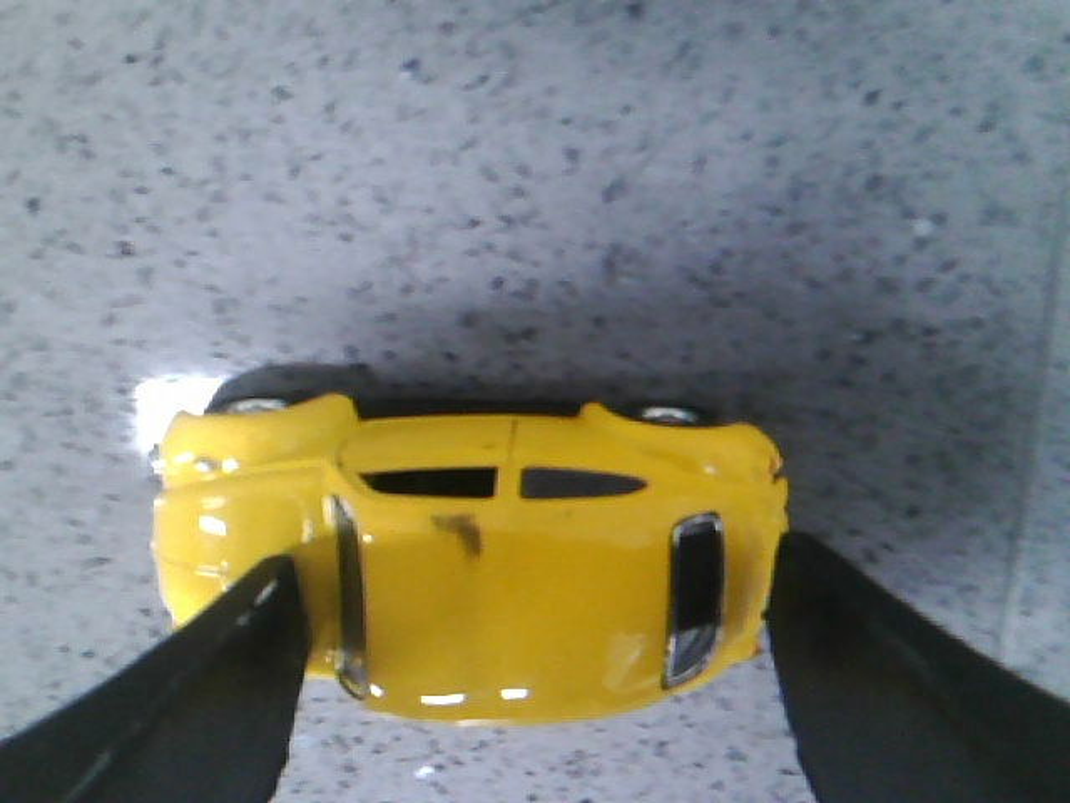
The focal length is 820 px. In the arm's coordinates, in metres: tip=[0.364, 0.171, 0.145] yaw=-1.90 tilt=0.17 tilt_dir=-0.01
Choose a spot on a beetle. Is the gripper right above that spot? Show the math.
Beetle: at (484, 554)
Spot straight below the gripper: (551, 608)
Offset right in the image ≈ -0.008 m
Offset up in the image ≈ 0.011 m
Image right, in the arm's axes = (cos(yaw), sin(yaw)) = (cos(-1.90), sin(-1.90)) = (-0.323, -0.946)
Image up, in the arm's axes = (-sin(yaw), cos(yaw)) = (0.946, -0.323)
Move = offset right × image right + offset up × image up = -0.008 × (-0.323, -0.946) + 0.011 × (0.946, -0.323) = (0.013, 0.004) m
Goal = tip + move = (0.364, 0.171) + (0.013, 0.004) = (0.377, 0.175) m
Distance to move = √(0.013² + 0.004²) = 0.014 m
Lined up (within 0.02 m)? 0.014 < 0.02, so yes
